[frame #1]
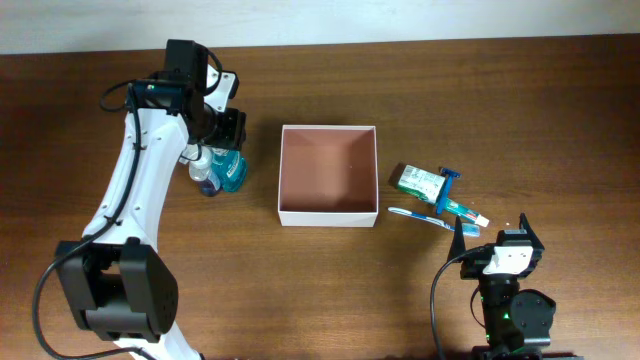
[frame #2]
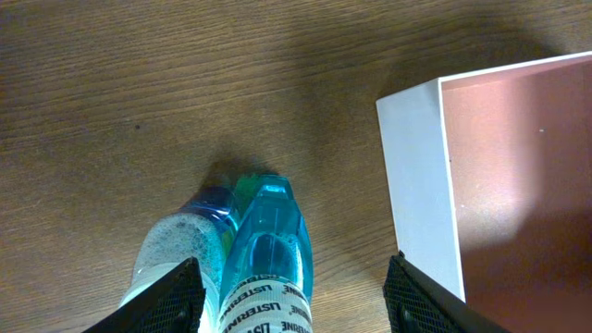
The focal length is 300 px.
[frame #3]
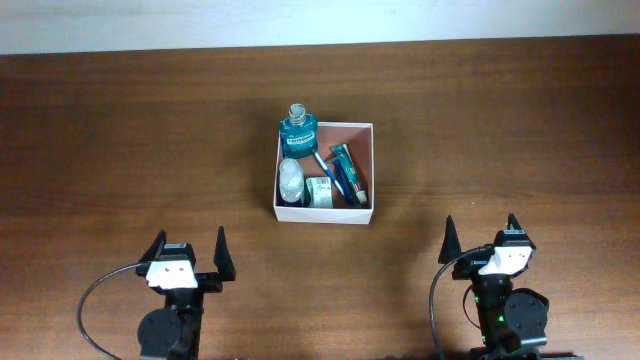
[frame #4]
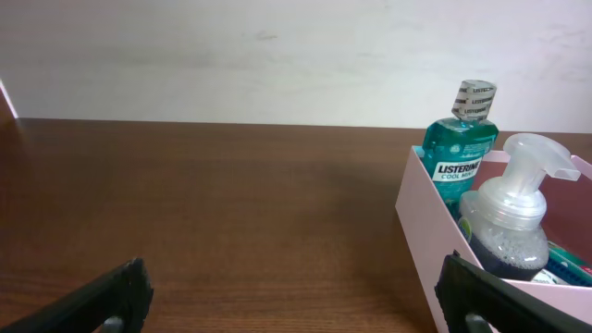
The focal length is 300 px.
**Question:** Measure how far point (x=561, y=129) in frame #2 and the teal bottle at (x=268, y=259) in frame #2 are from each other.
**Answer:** Approximately 30.2 centimeters.

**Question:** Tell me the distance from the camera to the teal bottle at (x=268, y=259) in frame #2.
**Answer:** Approximately 11.1 centimeters.

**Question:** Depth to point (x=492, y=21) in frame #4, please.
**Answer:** Approximately 53.1 centimeters.

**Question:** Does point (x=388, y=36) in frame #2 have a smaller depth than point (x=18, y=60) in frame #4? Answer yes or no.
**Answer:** Yes.

